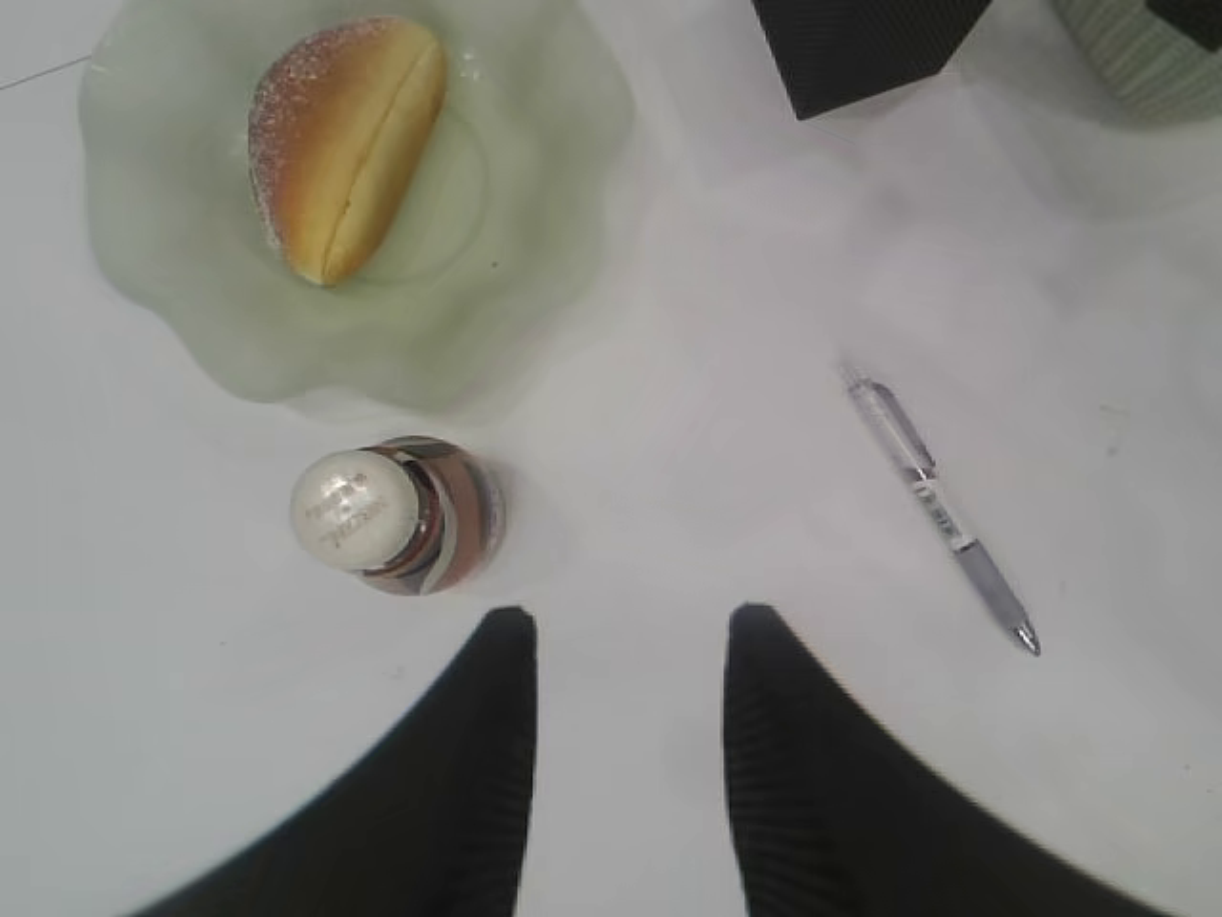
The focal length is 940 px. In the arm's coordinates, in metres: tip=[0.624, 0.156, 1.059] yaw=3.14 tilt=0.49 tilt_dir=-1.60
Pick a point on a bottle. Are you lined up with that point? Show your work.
Bottle: at (405, 514)
Spot straight below the gripper: (608, 578)
Gap right in the picture: about -0.057 m
Gap up in the picture: about 0.024 m
Picture right, in the arm's axes = (cos(yaw), sin(yaw)) = (cos(3.14), sin(3.14)) = (-1.000, 0.002)
Picture up, in the arm's axes = (-sin(yaw), cos(yaw)) = (-0.002, -1.000)
Move = gap right * picture right + gap up * picture up = -0.057 * (-1.000, 0.002) + 0.024 * (-0.002, -1.000) = (0.057, -0.024) m
Target = tip + move = (0.624, 0.156) + (0.057, -0.024) = (0.681, 0.132) m
Distance to move = sqrt(0.057^2 + (-0.024)^2) = 0.062 m
Lined up (within 0.02 m)? 0.062 >= 0.02, so no
